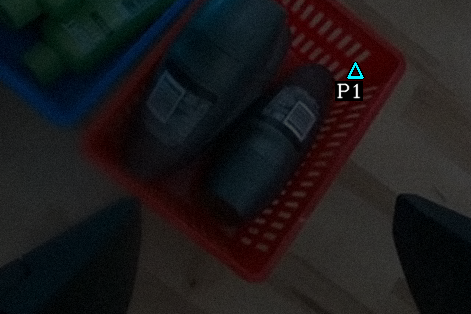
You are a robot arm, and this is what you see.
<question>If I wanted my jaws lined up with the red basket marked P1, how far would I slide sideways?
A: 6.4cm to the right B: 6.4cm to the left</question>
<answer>A</answer>
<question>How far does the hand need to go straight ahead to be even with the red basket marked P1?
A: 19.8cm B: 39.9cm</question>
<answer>A</answer>
